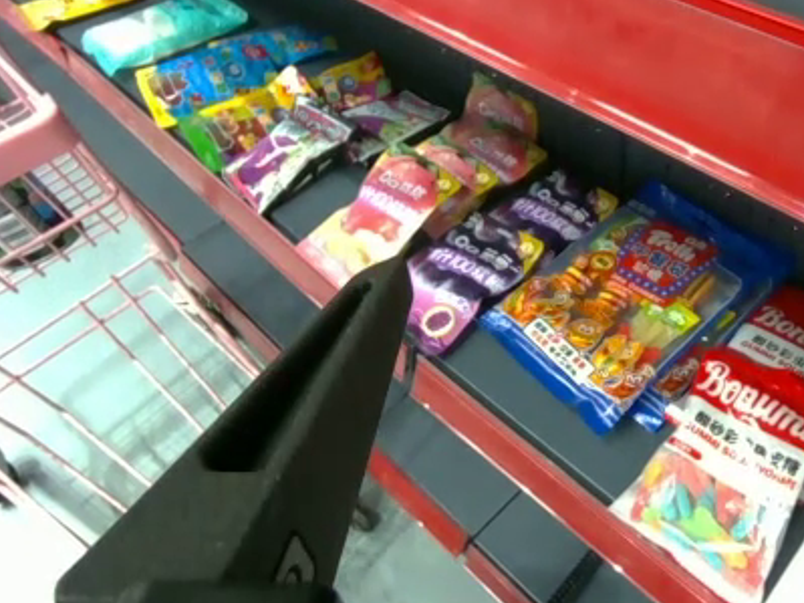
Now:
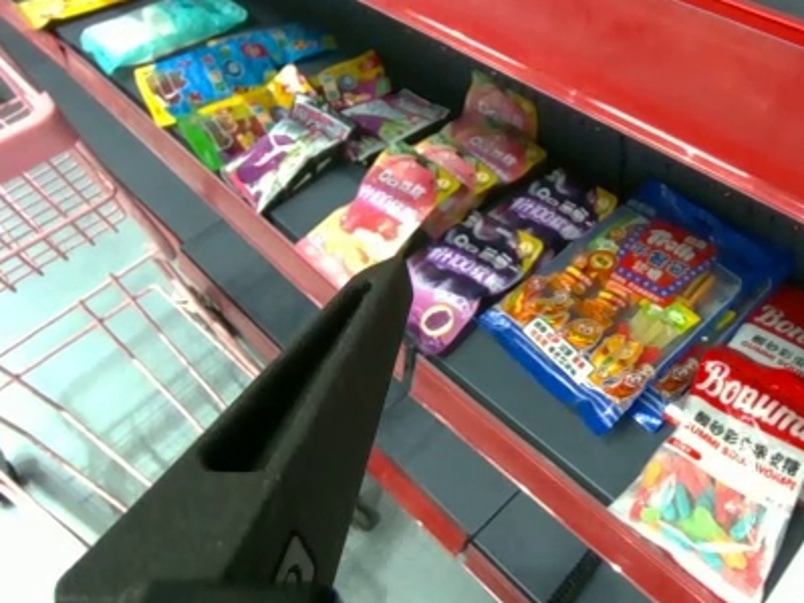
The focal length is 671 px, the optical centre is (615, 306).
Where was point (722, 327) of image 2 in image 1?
[722, 328]
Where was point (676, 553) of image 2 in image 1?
[676, 553]
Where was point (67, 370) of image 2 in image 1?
[68, 371]
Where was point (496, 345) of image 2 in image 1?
[497, 346]
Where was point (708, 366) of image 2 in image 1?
[708, 366]
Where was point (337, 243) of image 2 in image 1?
[338, 243]
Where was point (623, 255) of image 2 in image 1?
[624, 255]
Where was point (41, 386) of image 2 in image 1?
[42, 387]
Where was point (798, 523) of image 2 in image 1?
[799, 522]
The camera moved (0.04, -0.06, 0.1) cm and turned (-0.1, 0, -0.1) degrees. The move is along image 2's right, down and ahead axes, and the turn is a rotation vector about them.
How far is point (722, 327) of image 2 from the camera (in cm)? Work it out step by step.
In image 1: (722, 328)
Lens distortion: small
With the camera's turn undone = (722, 328) rotated by (0.1, 0, 0.1) degrees = (722, 327)
Shift in x = 722 - 722 = 0 px, too small to triangulate
Depth by eye ≈ 59.3 cm
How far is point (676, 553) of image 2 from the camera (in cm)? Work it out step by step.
In image 1: (676, 553)
Lens distortion: small
With the camera's turn undone = (676, 553) rotated by (0.1, 0, 0.1) degrees = (676, 552)
Shift in y = 552 - 553 = -1 px, too small to triangulate
Depth by eye ≈ 49.1 cm
